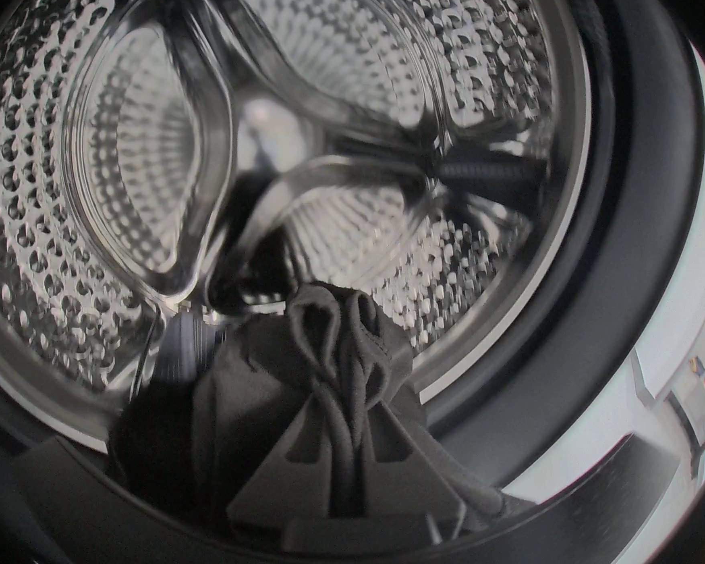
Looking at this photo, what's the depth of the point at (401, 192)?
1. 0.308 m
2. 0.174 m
1
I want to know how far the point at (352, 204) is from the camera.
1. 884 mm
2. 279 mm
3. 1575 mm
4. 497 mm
2
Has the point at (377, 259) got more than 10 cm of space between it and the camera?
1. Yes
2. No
1
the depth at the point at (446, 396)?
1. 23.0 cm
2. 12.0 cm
2
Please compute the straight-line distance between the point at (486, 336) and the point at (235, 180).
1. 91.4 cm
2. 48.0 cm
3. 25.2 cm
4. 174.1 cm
3
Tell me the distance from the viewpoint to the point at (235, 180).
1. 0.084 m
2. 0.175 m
2
